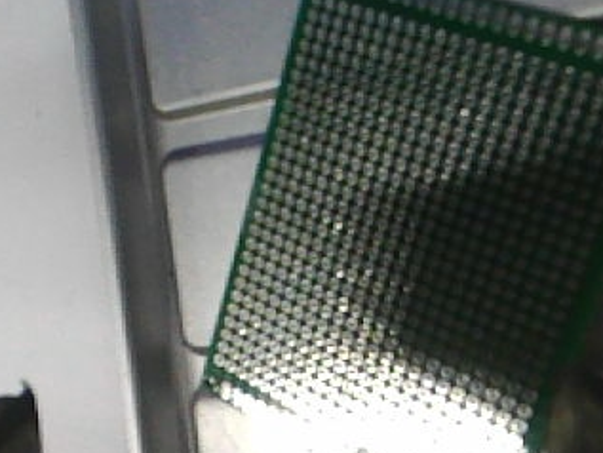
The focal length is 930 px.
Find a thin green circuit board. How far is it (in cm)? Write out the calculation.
Position in the image: (461, 139)
Endpoints: (255, 179), (594, 304)
Apparent size = √((594 - 255)² + (304 - 179)²) = 361 px
Actual size ≈ 5.9 cm
Depth = focal length × actual size / apparent size = 930 × 5.9 / 361 = 15.2 cm
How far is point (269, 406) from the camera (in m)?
0.162
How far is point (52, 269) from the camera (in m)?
0.196
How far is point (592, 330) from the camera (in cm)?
13.1
